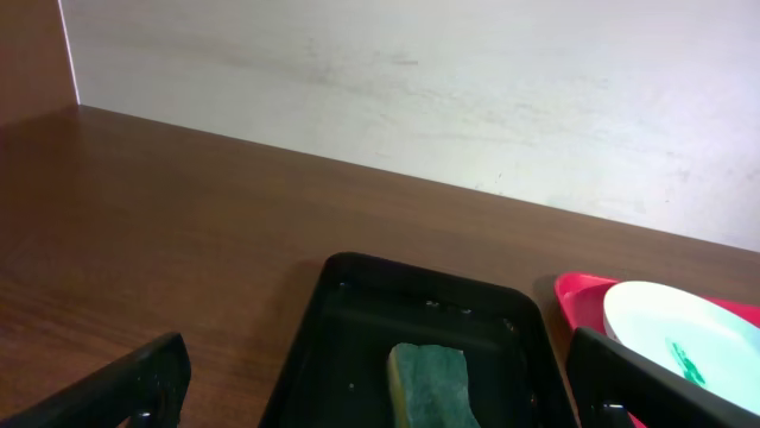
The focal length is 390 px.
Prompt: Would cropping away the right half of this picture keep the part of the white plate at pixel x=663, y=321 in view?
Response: no

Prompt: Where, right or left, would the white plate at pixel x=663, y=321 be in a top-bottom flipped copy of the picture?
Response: right

